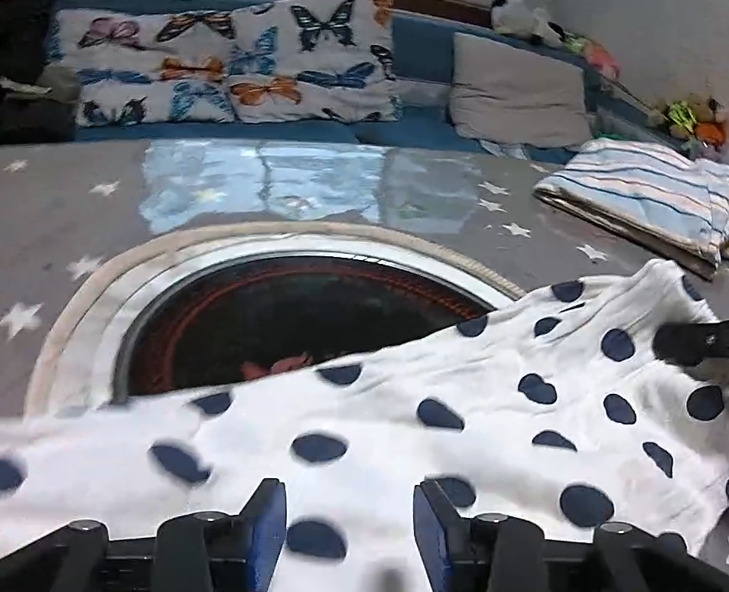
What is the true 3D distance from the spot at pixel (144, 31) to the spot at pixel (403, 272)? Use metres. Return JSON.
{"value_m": 1.59}
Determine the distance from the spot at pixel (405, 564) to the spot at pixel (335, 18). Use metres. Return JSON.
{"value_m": 1.86}
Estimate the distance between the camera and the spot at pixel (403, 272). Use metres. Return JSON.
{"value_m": 0.37}
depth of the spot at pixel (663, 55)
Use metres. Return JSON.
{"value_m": 2.06}
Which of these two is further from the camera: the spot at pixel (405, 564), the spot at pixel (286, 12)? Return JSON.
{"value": "spot at pixel (286, 12)"}
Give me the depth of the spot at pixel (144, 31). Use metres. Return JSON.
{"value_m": 1.55}
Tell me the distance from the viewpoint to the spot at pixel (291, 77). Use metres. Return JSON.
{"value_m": 1.74}
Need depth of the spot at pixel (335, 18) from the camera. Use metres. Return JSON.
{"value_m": 1.73}
